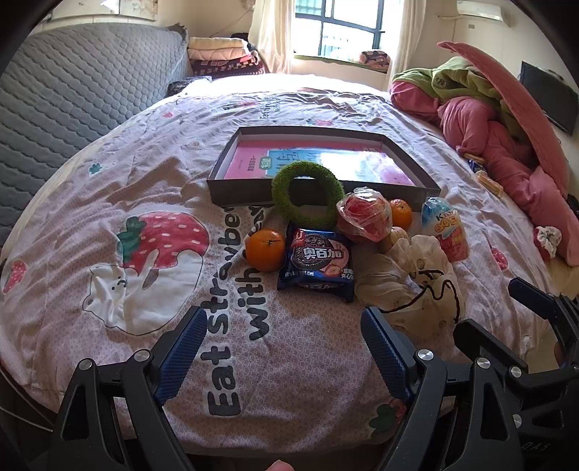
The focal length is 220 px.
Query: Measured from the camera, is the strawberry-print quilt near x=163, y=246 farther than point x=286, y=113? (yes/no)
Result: no
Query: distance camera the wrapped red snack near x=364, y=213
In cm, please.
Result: 17 centimeters
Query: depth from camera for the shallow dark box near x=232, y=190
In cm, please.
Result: 24 centimeters
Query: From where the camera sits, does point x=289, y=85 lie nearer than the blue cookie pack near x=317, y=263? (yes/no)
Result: no
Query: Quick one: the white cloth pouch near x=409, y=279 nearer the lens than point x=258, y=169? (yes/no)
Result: yes
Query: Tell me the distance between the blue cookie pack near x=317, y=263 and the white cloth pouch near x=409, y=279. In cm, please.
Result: 8 centimeters
